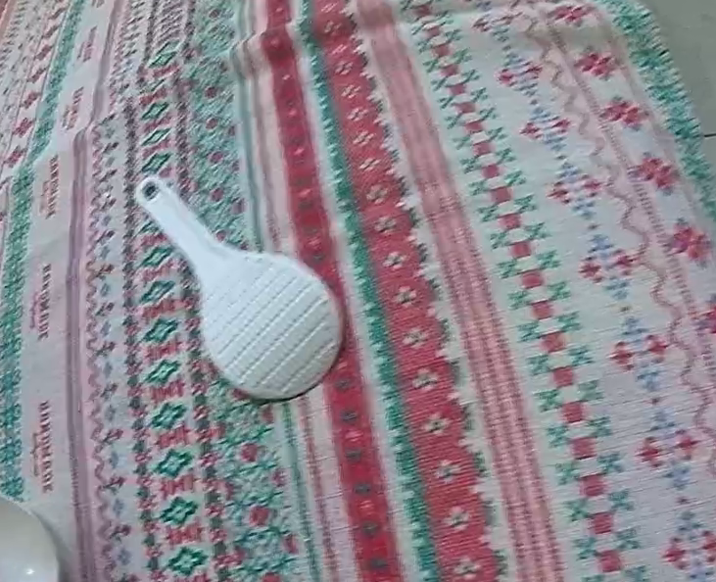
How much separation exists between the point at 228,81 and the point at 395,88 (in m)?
0.086

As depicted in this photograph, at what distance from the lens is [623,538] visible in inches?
5.87

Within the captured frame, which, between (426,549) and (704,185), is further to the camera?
(704,185)

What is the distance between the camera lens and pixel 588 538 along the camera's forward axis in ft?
0.500

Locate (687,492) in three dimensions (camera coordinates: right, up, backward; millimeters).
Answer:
(96, -52, -148)

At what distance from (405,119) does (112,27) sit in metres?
0.255

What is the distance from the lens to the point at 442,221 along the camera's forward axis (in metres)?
0.210

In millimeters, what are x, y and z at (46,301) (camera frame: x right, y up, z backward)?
(-148, 3, -264)

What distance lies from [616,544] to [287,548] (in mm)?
103

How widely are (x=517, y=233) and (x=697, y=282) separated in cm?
6.2

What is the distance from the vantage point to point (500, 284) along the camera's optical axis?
19.4 centimetres

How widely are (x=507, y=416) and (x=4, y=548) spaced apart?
0.676 ft

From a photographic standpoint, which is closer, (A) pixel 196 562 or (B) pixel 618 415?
(B) pixel 618 415

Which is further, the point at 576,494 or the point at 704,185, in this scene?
the point at 704,185

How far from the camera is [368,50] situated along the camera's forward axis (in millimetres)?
256

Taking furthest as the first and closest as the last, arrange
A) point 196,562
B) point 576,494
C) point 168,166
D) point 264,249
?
point 168,166 → point 264,249 → point 196,562 → point 576,494

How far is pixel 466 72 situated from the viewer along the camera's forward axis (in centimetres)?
23.6

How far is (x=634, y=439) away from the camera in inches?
6.31

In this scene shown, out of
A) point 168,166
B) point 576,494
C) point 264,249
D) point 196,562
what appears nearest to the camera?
point 576,494

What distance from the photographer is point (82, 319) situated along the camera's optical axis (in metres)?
0.249

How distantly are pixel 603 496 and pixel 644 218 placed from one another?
0.093 m

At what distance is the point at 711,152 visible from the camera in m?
0.537

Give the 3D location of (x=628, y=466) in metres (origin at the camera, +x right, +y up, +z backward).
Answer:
(0.079, -0.047, -0.157)
